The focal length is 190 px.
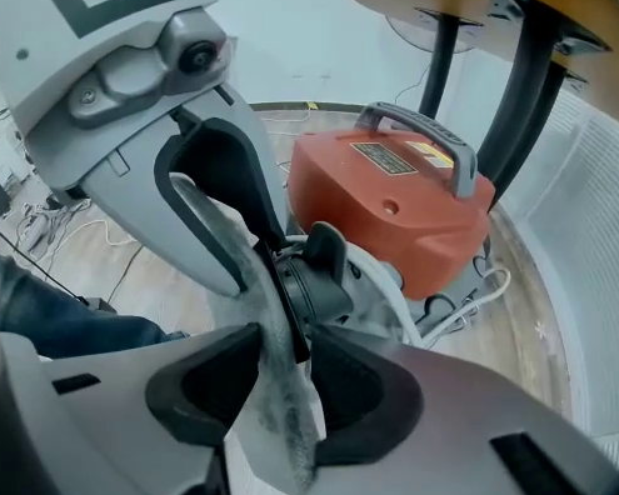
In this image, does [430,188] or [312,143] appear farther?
[312,143]

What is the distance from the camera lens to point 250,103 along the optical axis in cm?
148.9

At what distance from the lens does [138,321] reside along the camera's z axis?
28.2cm

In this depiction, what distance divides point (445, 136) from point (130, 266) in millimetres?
899

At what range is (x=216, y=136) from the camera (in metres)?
0.098

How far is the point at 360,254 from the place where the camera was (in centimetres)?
12.9

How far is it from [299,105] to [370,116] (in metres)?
1.825

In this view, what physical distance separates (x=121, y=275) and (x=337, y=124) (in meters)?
1.698

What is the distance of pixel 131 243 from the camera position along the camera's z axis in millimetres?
583

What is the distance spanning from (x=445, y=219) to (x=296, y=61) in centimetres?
194.8

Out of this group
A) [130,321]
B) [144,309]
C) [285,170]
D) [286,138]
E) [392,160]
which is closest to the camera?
[392,160]

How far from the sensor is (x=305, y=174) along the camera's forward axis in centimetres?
15.6

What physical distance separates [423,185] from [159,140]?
191mm

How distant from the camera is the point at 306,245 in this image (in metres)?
0.128

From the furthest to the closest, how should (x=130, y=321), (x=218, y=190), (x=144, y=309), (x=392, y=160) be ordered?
(x=144, y=309), (x=130, y=321), (x=392, y=160), (x=218, y=190)

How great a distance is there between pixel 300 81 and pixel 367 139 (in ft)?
5.991

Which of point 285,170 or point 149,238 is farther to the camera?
point 285,170

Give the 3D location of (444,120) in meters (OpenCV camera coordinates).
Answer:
(1.250, -1.095, 1.313)

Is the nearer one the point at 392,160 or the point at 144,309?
the point at 392,160

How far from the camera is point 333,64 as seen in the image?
122.8cm

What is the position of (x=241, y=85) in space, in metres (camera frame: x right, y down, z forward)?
(-0.606, -1.547, 1.350)

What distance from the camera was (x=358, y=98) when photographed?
4.826 feet

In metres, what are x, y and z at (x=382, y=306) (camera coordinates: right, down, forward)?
(0.056, 0.046, 0.141)
